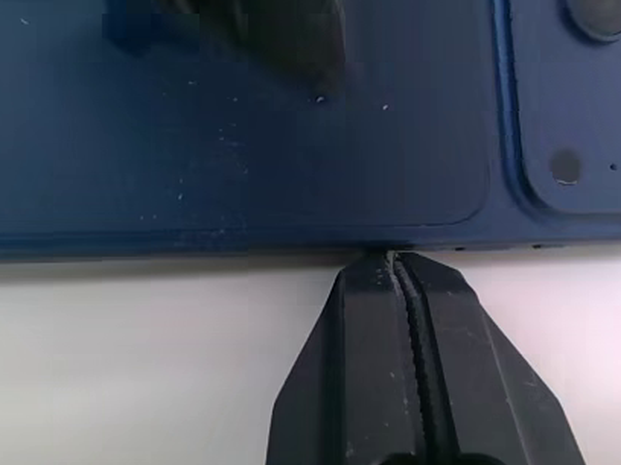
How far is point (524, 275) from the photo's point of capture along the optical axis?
0.389 feet

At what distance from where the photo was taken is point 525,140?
102 mm

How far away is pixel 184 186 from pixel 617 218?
0.077 m

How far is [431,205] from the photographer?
0.094 meters

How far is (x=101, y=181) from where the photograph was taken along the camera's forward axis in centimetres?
8.2

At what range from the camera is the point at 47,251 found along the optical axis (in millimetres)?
80

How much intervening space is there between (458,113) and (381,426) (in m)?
0.061

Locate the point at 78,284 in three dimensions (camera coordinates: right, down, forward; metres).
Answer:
(-0.035, 0.008, 0.093)

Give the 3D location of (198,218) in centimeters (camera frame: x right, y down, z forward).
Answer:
(-1.5, -0.2, 8.4)

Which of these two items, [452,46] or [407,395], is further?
[452,46]

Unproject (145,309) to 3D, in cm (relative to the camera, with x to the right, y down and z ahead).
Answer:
(-2.5, 1.2, 9.4)

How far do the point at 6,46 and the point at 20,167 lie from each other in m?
0.017

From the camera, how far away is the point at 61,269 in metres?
0.093

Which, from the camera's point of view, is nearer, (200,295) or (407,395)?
(407,395)

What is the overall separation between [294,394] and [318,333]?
0.034 ft

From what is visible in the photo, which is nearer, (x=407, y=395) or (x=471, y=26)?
(x=407, y=395)

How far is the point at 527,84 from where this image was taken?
10.5cm

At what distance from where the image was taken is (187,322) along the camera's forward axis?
3.73 inches

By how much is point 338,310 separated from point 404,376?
13mm

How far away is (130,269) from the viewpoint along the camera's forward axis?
0.095 meters

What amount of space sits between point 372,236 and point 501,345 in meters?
0.028
